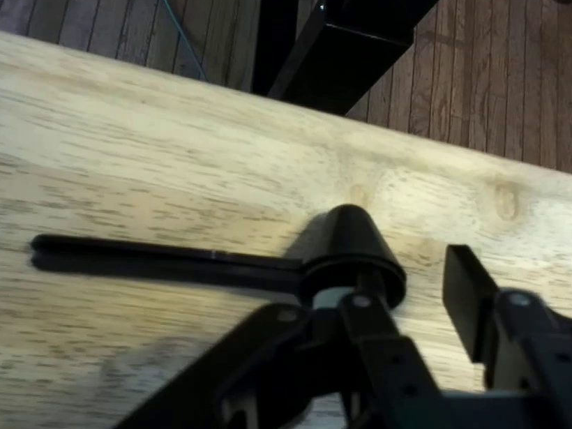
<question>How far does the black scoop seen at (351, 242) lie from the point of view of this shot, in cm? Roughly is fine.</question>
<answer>Looks like 16cm.</answer>
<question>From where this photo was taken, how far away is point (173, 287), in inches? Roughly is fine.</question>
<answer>I'd say 7in.</answer>
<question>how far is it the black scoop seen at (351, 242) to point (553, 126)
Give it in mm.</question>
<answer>It's about 1456mm.</answer>
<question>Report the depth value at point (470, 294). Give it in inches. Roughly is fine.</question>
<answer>Close to 6in.</answer>
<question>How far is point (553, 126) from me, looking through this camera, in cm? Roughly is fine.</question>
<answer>Looks like 139cm.</answer>
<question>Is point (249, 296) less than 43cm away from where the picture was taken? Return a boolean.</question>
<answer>True</answer>
